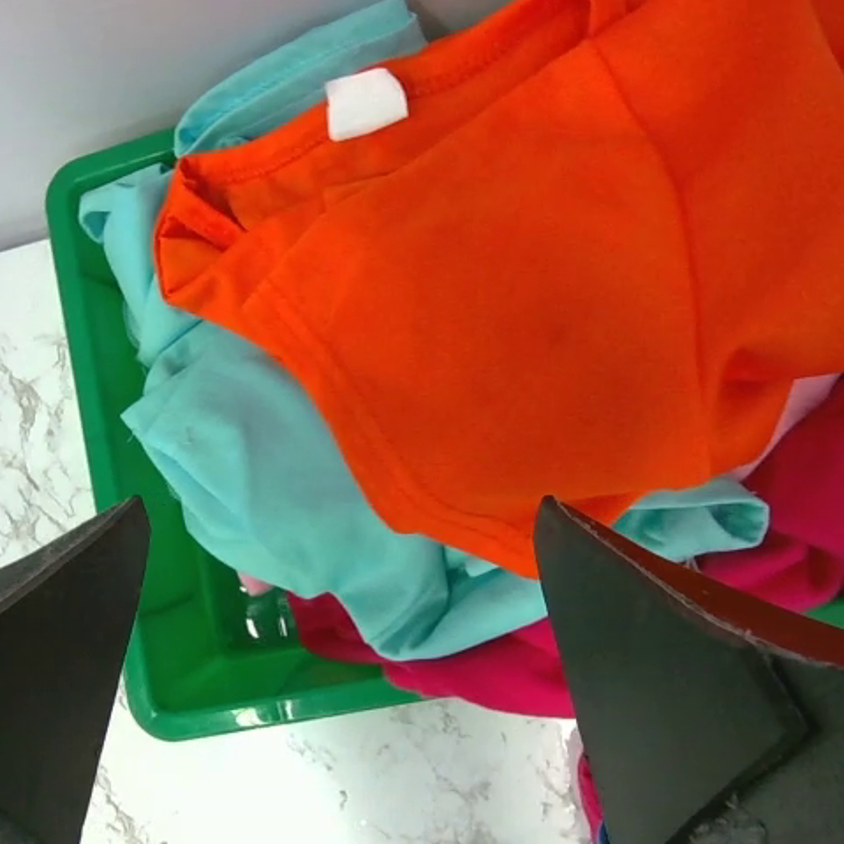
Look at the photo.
<question>The light teal t-shirt at pixel column 263, row 474 would end up on which side, left or right, if the picture were turned through 180°?</question>
<answer>Right</answer>
<question>To push the light teal t-shirt at pixel column 263, row 474 off the farther of the photo's left and right edges, which side of it do I poke, right or left?</question>
<answer>Left</answer>
